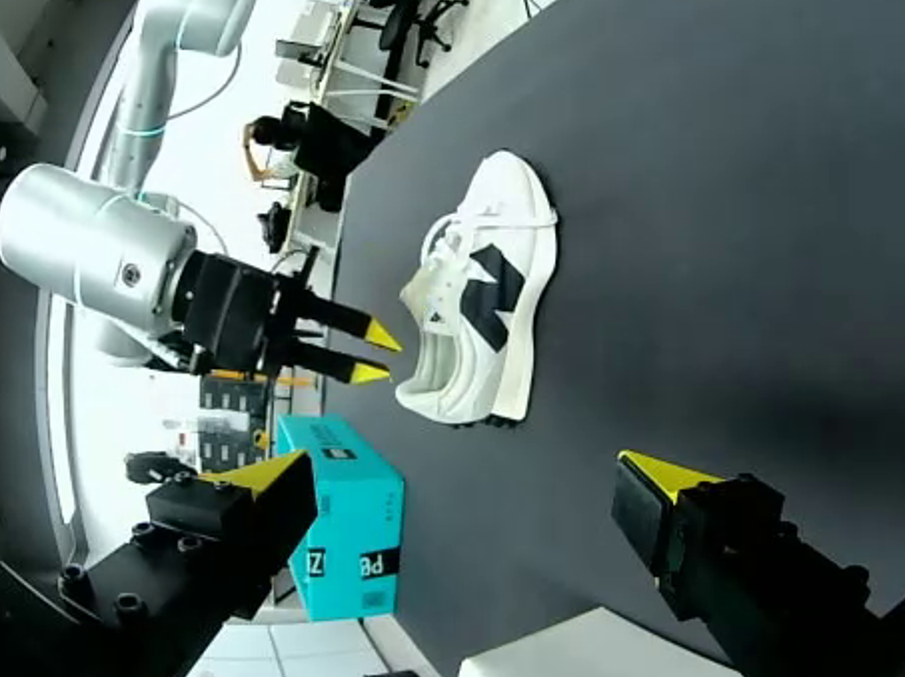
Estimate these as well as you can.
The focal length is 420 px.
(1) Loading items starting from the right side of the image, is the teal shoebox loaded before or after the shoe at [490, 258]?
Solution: after
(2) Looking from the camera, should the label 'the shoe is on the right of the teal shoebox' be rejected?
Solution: no
